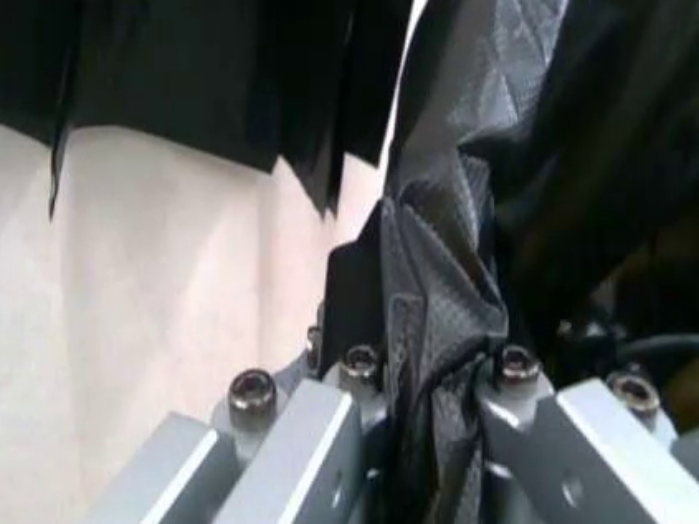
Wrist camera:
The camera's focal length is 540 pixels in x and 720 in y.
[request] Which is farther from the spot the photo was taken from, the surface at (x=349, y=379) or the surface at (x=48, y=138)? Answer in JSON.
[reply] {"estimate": "surface at (x=48, y=138)"}
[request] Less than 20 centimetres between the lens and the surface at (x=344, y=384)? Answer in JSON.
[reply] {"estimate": true}
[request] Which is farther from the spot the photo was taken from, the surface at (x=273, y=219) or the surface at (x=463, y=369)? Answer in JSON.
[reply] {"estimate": "surface at (x=273, y=219)"}
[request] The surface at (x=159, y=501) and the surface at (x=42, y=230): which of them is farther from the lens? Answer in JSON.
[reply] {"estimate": "surface at (x=42, y=230)"}
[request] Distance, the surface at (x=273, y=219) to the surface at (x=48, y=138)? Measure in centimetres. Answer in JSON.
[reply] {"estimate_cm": 16.6}
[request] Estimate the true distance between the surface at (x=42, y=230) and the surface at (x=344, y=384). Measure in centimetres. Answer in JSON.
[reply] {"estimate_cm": 32.9}
